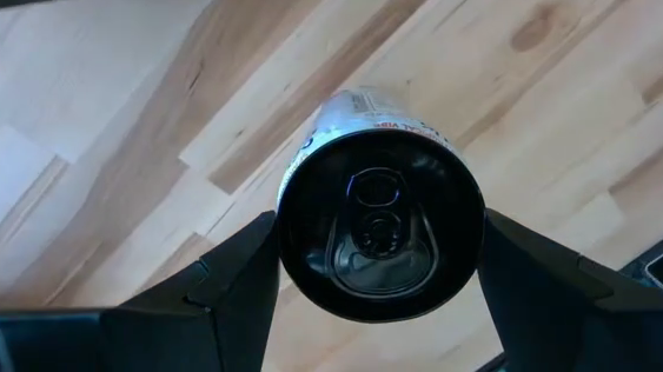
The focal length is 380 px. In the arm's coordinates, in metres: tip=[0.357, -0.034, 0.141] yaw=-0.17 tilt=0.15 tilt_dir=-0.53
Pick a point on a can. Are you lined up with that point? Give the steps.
Can: at (380, 219)
Where the gripper would land: (378, 230)
Offset right in the picture ~ -0.002 m
Offset up in the picture ~ 0.011 m
Picture right, in the arm's axes = (cos(yaw), sin(yaw)) = (cos(-0.17), sin(-0.17)) = (0.986, -0.169)
Picture up, in the arm's axes = (-sin(yaw), cos(yaw)) = (0.169, 0.986)
Move = offset right * picture right + offset up * picture up = -0.002 * (0.986, -0.169) + 0.011 * (0.169, 0.986) = (0.000, 0.011) m
New position = tip + move = (0.357, -0.034) + (0.000, 0.011) = (0.357, -0.023) m
Distance to move = sqrt(0.000**2 + 0.011**2) = 0.011 m
Lined up (within 0.02 m)? 0.011 < 0.02, so yes
